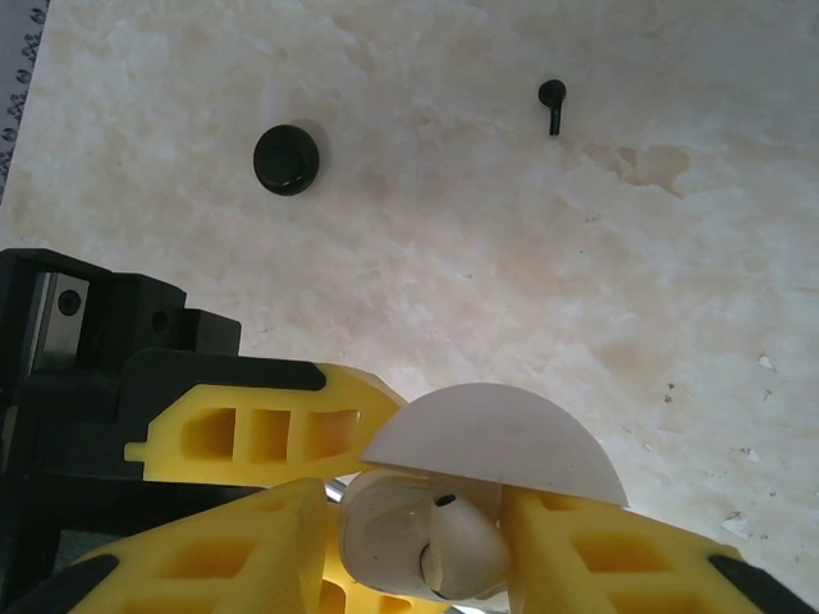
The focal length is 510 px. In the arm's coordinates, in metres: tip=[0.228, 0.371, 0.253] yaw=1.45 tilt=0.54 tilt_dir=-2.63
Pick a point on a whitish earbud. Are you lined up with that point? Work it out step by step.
Whitish earbud: at (454, 544)
Spot straight below the gripper: (413, 502)
Error right in the picture: about 0.011 m
Error up in the picture: about -0.001 m
Picture right, in the arm's axes = (cos(yaw), sin(yaw)) = (cos(1.45), sin(1.45)) = (0.121, 0.993)
Picture up, in the arm's axes = (-sin(yaw), cos(yaw)) = (-0.993, 0.121)
Move = error right * picture right + error up * picture up = 0.011 * (0.121, 0.993) + (-0.001) * (-0.993, 0.121) = (0.002, 0.011) m
New position = tip + move = (0.228, 0.371) + (0.002, 0.011) = (0.230, 0.382) m
Distance to move = sqrt(0.002^2 + 0.011^2) = 0.011 m
Lined up (within 0.02 m)? 0.011 < 0.02, so yes
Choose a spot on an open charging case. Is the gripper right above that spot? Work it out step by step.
Open charging case: at (373, 525)
Spot straight below the gripper: (413, 502)
Error right in the picture: about -0.005 m
Error up in the picture: about -0.002 m
Picture right, in the arm's axes = (cos(yaw), sin(yaw)) = (cos(1.45), sin(1.45)) = (0.121, 0.993)
Picture up, in the arm's axes = (-sin(yaw), cos(yaw)) = (-0.993, 0.121)
Move = error right * picture right + error up * picture up = -0.005 * (0.121, 0.993) + (-0.002) * (-0.993, 0.121) = (0.001, -0.005) m
New position = tip + move = (0.228, 0.371) + (0.001, -0.005) = (0.229, 0.366) m
Distance to move = sqrt(0.001^2 + (-0.005)^2) = 0.005 m
Lined up (within 0.02 m)? 0.005 < 0.02, so yes
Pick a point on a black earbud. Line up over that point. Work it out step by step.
Black earbud: at (550, 105)
Spot straight below the gripper: (413, 502)
Error right in the picture: about 0.010 m
Error up in the picture: about 0.155 m
Picture right, in the arm's axes = (cos(yaw), sin(yaw)) = (cos(1.45), sin(1.45)) = (0.121, 0.993)
Picture up, in the arm's axes = (-sin(yaw), cos(yaw)) = (-0.993, 0.121)
Move = error right * picture right + error up * picture up = 0.010 * (0.121, 0.993) + 0.155 * (-0.993, 0.121) = (-0.153, 0.029) m
New position = tip + move = (0.228, 0.371) + (-0.153, 0.029) = (0.075, 0.400) m
Distance to move = sqrt((-0.153)^2 + 0.029^2) = 0.156 m
Lined up before moving (within 0.02 m)? 0.156 >= 0.02, so no
